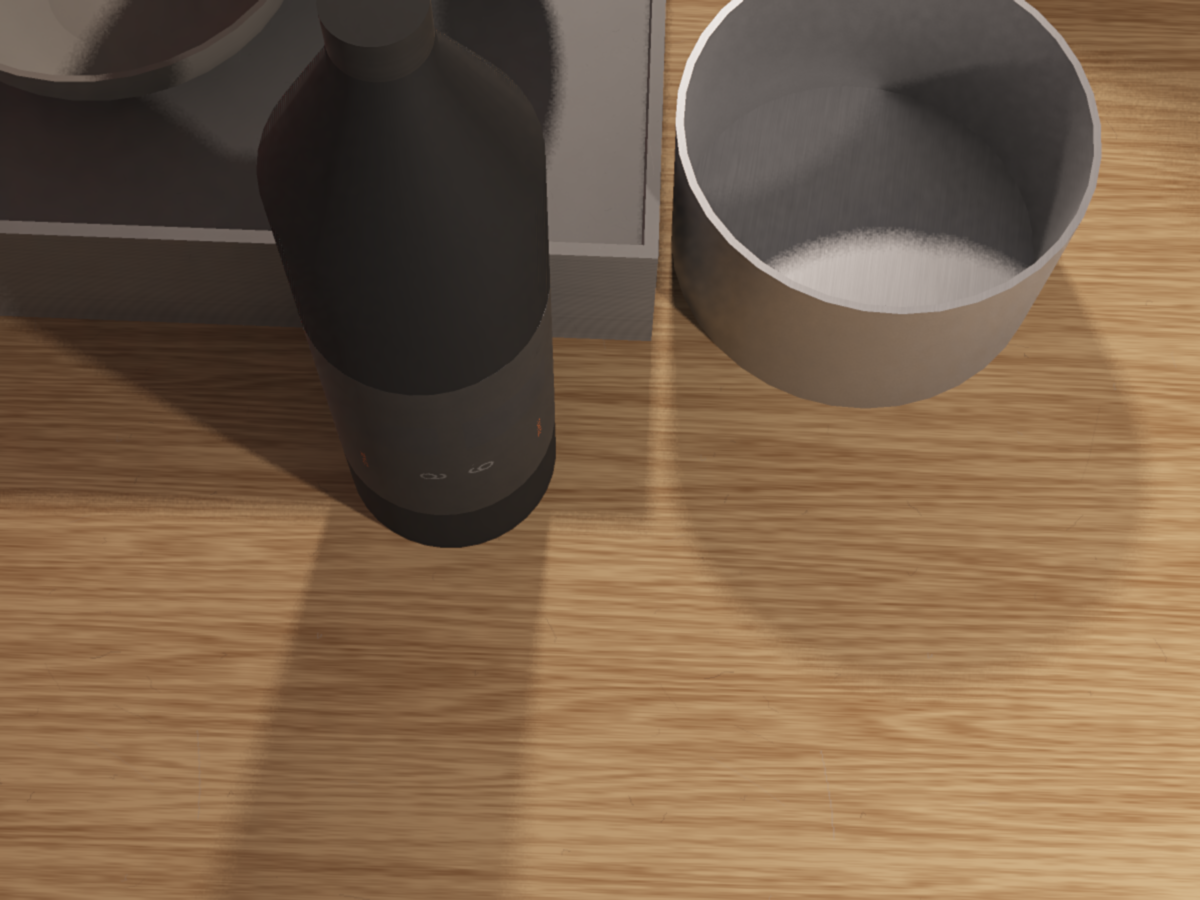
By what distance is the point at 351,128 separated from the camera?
488 millimetres

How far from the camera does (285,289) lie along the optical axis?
0.740 metres

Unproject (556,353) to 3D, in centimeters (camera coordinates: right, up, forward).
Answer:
(-1.9, 4.2, 77.0)

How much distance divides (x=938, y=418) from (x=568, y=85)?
231 mm

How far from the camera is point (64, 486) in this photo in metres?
0.744

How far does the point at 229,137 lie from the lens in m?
0.807

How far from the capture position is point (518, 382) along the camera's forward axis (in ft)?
2.024

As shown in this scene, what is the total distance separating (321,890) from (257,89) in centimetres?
36.7

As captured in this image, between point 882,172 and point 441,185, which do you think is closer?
point 441,185

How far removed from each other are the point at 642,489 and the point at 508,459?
0.094 m

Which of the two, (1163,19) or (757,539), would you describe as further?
(1163,19)

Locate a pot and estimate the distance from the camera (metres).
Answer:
(876,188), 0.798 metres

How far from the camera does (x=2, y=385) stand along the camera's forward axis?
761mm

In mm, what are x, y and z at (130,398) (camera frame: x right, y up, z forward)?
(-202, 22, 760)

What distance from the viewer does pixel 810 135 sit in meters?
0.809

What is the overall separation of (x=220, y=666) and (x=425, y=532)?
0.324 ft

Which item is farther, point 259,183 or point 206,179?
point 206,179

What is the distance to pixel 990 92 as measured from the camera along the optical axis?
78.1 centimetres
